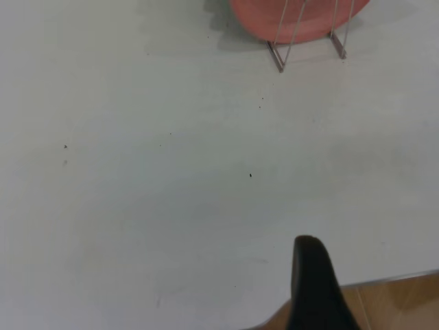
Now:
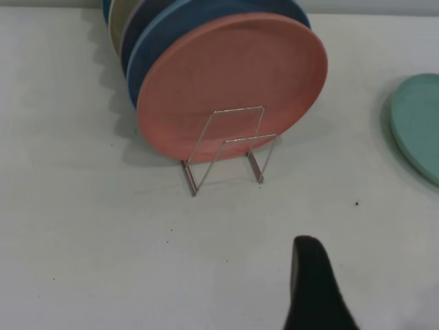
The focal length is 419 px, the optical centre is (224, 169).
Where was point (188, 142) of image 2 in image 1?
[273, 24]
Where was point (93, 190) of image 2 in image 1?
[196, 71]
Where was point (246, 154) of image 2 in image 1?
[328, 35]
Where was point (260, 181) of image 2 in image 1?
[343, 57]
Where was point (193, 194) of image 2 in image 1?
[280, 70]
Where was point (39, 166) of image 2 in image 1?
[152, 56]
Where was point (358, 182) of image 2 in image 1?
out of view
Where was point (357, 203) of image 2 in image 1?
out of view
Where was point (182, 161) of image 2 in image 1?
[269, 43]
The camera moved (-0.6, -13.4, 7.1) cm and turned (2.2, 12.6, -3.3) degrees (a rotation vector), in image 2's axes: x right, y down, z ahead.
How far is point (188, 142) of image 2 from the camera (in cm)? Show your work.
Match in image 1: (273, 24)
Lens distortion: small
Without the rotation = (273, 24) rotated by (-2.2, -12.6, 3.3) degrees = (188, 43)
Shift in y = 43 − 142 = -99 px
Pixels from centre = 43 − 169 = -126 px
Depth = (focal length × move down − pixels from centre × move ahead) ÷ shift = (419 × (-13.4) − (-126) × 7.1) ÷ (-99) = (-5614.6 − (-894.6)) ÷ (-99) = -4720 ÷ (-99) = 47.7 cm
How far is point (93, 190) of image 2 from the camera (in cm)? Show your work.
Match in image 1: (196, 71)
Lens distortion: small
Without the rotation = (196, 71) rotated by (-2.2, -12.6, 3.3) degrees = (107, 80)
Shift in y = 80 − 190 = -110 px
Pixels from centre = 80 − 169 = -89 px
Depth = (focal length × move down − pixels from centre × move ahead) ÷ shift = (419 × (-13.4) − (-89) × 7.1) ÷ (-110) = (-5614.6 − (-631.9)) ÷ (-110) = -4982.7 ÷ (-110) = 45.3 cm
